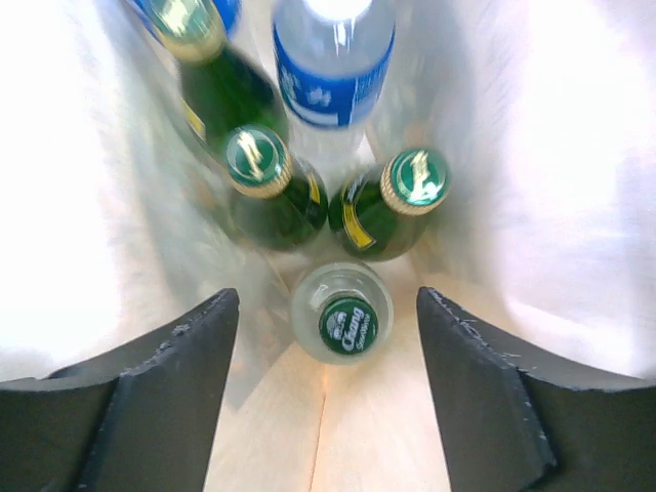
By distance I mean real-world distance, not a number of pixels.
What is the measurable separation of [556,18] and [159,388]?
16.1cm

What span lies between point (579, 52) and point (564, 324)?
0.315 ft

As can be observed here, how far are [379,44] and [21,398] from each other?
0.19 m

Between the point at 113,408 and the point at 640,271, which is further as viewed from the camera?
the point at 640,271

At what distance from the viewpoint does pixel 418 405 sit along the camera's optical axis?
34.7cm

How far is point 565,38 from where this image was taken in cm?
13.1

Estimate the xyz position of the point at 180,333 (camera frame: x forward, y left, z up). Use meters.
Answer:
(0.100, 0.038, -0.021)

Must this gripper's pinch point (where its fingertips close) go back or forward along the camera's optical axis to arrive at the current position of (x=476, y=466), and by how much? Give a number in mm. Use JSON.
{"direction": "back", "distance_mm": 58}

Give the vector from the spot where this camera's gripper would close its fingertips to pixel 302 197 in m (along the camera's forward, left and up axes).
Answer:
(0.072, 0.014, 0.046)

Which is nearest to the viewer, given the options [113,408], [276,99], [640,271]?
[113,408]

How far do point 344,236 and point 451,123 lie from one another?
9.3 centimetres

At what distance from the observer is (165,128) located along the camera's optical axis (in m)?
0.24

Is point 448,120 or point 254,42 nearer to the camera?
point 448,120

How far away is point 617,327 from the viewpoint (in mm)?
133

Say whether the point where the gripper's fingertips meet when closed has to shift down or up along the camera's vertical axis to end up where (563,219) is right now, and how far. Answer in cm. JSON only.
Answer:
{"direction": "up", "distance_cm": 2.9}

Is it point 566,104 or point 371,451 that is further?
point 371,451

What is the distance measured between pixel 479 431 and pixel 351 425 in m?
0.28

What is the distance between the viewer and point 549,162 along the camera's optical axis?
0.487ft

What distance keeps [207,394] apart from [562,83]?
0.15 meters

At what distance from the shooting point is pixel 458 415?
0.10 meters

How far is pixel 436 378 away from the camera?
0.408 feet

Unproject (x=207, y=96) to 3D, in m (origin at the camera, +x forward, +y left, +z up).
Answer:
(0.209, 0.065, 0.080)

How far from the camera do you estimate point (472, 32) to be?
0.18 meters

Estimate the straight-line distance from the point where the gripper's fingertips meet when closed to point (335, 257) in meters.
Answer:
0.19

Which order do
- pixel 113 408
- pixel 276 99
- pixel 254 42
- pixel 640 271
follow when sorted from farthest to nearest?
pixel 254 42 > pixel 276 99 > pixel 640 271 > pixel 113 408

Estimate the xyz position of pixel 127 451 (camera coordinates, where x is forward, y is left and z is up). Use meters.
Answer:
(0.071, 0.036, -0.036)

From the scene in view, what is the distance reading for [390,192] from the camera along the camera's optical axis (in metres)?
0.17
